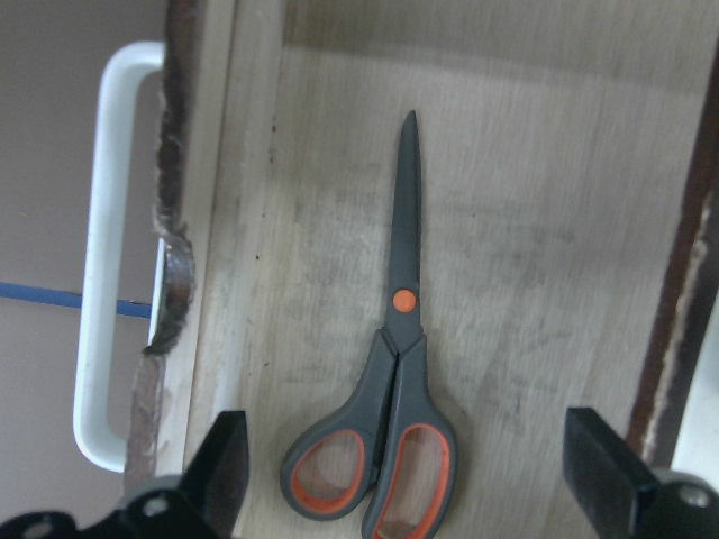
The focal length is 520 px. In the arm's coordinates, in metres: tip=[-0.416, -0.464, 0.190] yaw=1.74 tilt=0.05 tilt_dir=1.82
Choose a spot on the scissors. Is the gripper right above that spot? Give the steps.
Scissors: at (388, 438)
Where the gripper would land: (385, 392)
Offset right in the image ≈ 0.000 m
Offset up in the image ≈ -0.021 m
Image right, in the arm's axes = (cos(yaw), sin(yaw)) = (cos(1.74), sin(1.74)) = (-0.168, 0.986)
Image up, in the arm's axes = (-sin(yaw), cos(yaw)) = (-0.986, -0.168)
Move = offset right · image right + offset up · image up = 0.000 · (-0.168, 0.986) + (-0.021) · (-0.986, -0.168) = (0.021, 0.004) m
Goal = tip + move = (-0.416, -0.464) + (0.021, 0.004) = (-0.395, -0.460) m
Distance to move = √(0.021² + 0.004²) = 0.021 m
Lined up (within 0.02 m)? 0.021 ≥ 0.02, so no
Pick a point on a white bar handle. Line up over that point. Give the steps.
White bar handle: at (136, 61)
Where the gripper would land: (385, 392)
Offset right in the image ≈ -0.091 m
Offset up in the image ≈ 0.129 m
Image right, in the arm's axes = (cos(yaw), sin(yaw)) = (cos(1.74), sin(1.74)) = (-0.168, 0.986)
Image up, in the arm's axes = (-sin(yaw), cos(yaw)) = (-0.986, -0.168)
Move = offset right · image right + offset up · image up = -0.091 · (-0.168, 0.986) + 0.129 · (-0.986, -0.168) = (-0.112, -0.111) m
Goal = tip + move = (-0.416, -0.464) + (-0.112, -0.111) = (-0.528, -0.575) m
Distance to move = √((-0.112)² + (-0.111)²) = 0.158 m
Lined up to begin with (within 0.02 m)? 0.158 ≥ 0.02, so no
